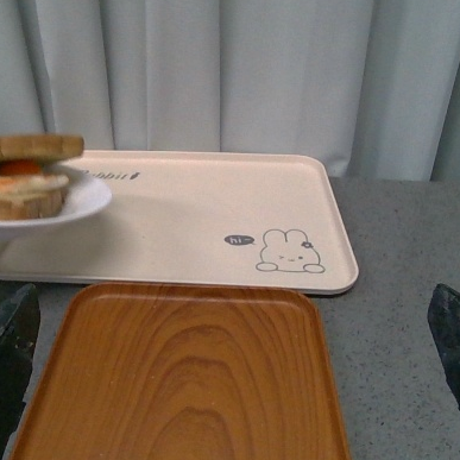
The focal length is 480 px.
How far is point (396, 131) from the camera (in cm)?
61.7
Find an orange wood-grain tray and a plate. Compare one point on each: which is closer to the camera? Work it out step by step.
Orange wood-grain tray: pixel (183, 377), depth ≈ 36.6 cm
Plate: pixel (88, 196), depth ≈ 44.5 cm
Depths: 36.6 < 44.5
Closer to the camera: orange wood-grain tray
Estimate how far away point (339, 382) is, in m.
0.361
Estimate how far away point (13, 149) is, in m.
0.405
